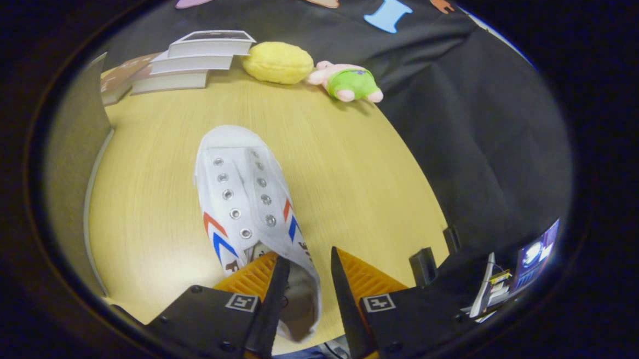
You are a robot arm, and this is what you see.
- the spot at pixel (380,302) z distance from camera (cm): 5.9
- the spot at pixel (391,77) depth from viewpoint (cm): 70.6
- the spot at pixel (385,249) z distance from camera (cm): 23.5
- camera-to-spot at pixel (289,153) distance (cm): 25.3
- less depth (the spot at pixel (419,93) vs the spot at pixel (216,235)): spot at pixel (216,235)
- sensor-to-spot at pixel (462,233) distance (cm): 61.1
